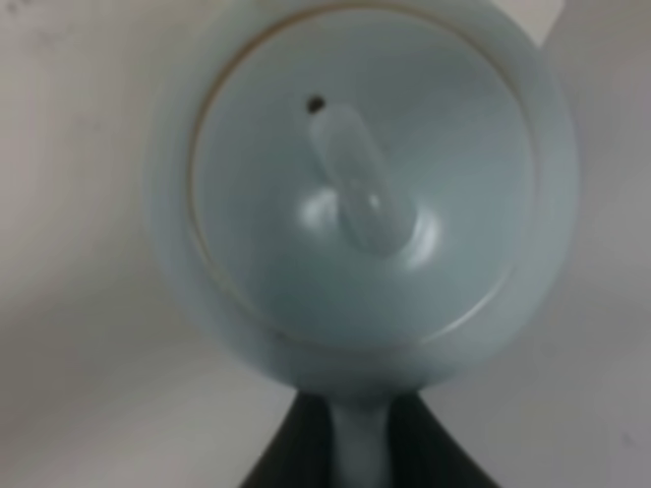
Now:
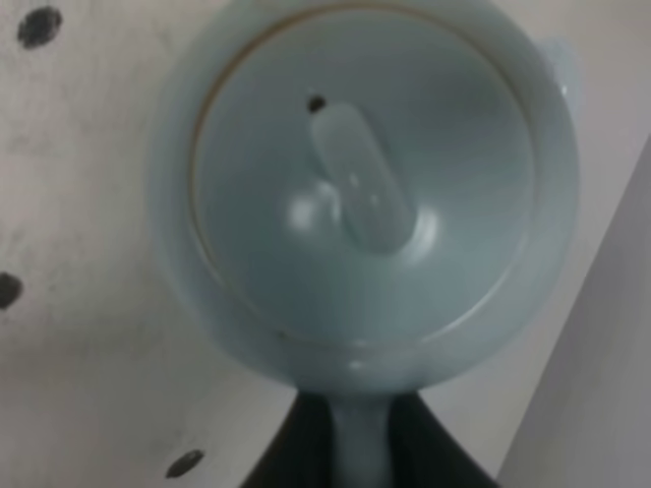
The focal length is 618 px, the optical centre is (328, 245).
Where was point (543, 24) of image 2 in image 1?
out of view
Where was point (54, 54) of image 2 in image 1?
out of view
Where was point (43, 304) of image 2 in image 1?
out of view
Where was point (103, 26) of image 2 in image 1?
out of view
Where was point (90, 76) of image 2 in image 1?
out of view
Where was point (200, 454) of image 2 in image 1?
out of view
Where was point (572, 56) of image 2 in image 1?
out of view
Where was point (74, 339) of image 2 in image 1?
out of view
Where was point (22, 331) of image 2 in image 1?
out of view
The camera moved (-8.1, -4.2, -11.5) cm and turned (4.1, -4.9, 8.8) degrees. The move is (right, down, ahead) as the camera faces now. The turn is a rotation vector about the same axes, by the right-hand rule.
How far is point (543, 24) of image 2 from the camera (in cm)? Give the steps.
Match in image 1: out of view, so can't triangulate
Estimated depth ≈ 26.4 cm
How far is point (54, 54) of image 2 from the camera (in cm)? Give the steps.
Match in image 1: out of view, so can't triangulate
Estimated depth ≈ 15.3 cm
